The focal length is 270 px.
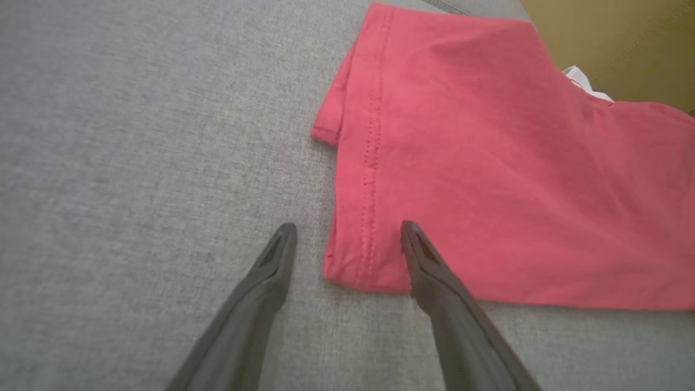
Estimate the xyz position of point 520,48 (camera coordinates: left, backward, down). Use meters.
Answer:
(-0.098, -0.145, -0.090)

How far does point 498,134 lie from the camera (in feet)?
0.491

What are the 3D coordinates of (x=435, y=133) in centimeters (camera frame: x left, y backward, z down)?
(-4.3, -13.1, -3.6)

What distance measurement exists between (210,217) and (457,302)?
0.083 meters

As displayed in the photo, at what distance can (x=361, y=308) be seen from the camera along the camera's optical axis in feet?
0.321

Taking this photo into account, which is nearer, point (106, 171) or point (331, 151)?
point (106, 171)

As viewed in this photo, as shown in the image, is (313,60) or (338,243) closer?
(338,243)

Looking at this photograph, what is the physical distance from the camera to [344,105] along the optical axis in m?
0.128

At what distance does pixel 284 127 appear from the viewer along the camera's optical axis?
0.118m

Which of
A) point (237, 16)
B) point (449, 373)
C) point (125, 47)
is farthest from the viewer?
point (237, 16)

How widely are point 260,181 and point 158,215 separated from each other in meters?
0.036

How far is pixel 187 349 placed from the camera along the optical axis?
0.250 feet

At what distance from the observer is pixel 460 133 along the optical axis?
0.451 feet

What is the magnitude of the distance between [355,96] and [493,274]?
106mm

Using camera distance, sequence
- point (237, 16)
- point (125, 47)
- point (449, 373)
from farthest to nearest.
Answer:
point (237, 16), point (125, 47), point (449, 373)

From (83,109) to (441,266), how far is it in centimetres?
13.7

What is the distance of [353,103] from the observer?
12.9 cm

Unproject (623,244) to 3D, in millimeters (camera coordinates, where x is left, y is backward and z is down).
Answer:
(-156, -142, 21)

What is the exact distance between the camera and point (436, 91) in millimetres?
145

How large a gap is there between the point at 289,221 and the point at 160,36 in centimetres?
10.8

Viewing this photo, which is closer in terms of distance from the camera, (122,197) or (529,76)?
(122,197)

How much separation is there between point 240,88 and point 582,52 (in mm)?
716

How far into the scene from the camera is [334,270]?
96mm
